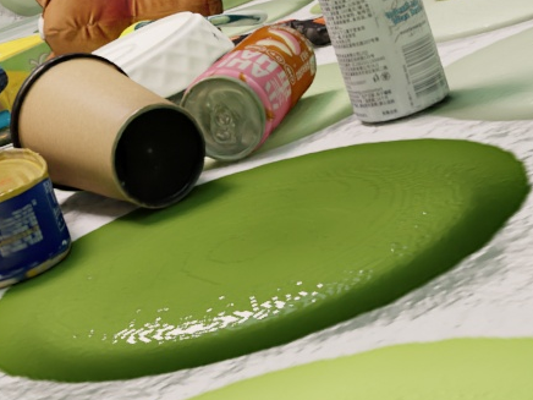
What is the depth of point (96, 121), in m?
0.649
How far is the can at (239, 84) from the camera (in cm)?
74.4
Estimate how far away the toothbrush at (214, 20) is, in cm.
108.7
